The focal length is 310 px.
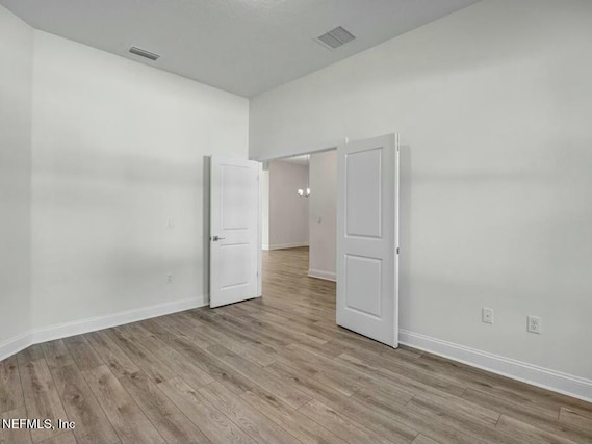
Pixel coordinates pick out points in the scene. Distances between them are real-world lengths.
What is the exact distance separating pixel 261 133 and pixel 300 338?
3023 mm

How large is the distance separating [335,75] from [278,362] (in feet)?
10.7

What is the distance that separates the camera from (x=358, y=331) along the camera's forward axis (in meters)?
3.34

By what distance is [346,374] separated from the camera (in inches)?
98.2

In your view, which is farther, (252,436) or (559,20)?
(559,20)

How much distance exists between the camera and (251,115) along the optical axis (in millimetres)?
4845

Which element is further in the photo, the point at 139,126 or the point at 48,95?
the point at 139,126

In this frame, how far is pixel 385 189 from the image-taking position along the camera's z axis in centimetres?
308

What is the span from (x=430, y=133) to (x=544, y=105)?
85 cm

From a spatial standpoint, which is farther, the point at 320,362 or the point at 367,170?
the point at 367,170

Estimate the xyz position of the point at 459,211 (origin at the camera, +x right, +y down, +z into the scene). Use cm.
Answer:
(147, -9, 277)

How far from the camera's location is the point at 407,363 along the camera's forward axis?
270 cm

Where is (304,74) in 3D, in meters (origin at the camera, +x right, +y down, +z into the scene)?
(0.11, -1.95, 4.03)

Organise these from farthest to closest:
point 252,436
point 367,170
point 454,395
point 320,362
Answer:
point 367,170 → point 320,362 → point 454,395 → point 252,436

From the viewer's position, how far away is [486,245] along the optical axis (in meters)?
2.63

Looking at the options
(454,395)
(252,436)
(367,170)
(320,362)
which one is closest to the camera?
(252,436)

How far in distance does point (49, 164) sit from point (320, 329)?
11.0 ft

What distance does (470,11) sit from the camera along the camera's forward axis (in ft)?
8.78

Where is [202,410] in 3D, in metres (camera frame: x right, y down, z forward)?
(-0.63, 1.26, 2.03)

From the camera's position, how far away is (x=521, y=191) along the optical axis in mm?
2449

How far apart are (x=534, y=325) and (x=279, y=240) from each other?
29.2 ft

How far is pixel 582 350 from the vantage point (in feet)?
7.28

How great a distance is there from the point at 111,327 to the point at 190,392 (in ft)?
5.94
